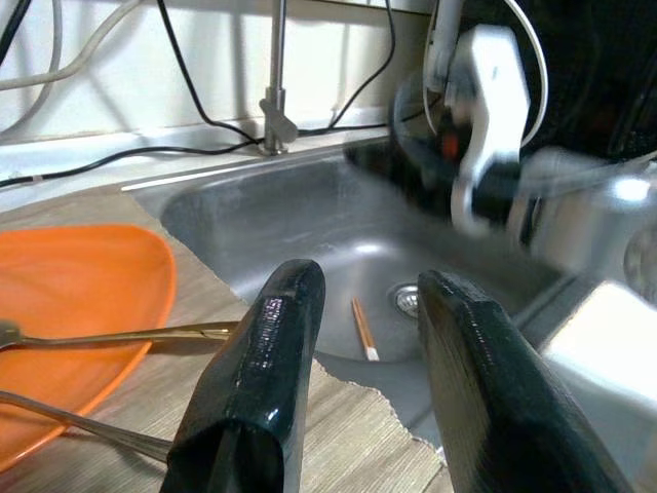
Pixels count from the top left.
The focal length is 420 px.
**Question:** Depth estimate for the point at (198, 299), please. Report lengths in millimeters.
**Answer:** 285 mm

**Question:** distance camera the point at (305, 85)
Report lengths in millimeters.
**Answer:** 675 mm

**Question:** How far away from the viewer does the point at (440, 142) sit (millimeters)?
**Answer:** 299 mm

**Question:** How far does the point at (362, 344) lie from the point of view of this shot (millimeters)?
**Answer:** 551 mm

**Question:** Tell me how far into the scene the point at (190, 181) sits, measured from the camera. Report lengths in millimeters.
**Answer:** 492 mm

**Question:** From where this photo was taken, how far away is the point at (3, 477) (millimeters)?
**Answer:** 172 mm

